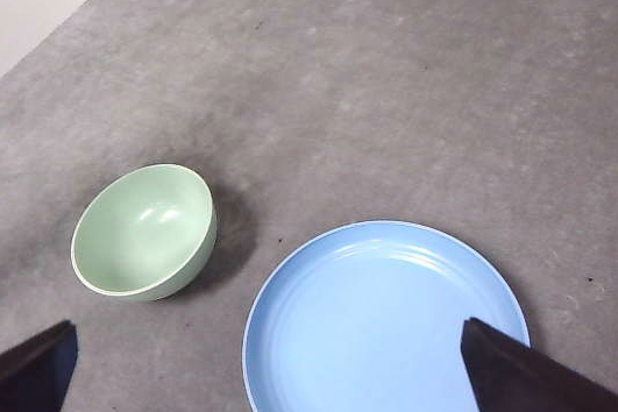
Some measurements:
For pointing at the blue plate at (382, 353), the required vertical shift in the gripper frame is down.
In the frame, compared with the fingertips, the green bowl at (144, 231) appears higher.
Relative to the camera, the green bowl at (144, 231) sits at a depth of 52.1 centimeters.
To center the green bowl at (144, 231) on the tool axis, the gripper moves 12.3 centimeters to the left and 13.6 centimeters down.
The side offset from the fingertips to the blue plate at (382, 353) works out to 8.4 centimeters to the right.
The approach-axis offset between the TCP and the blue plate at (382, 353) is 22.0 centimeters.
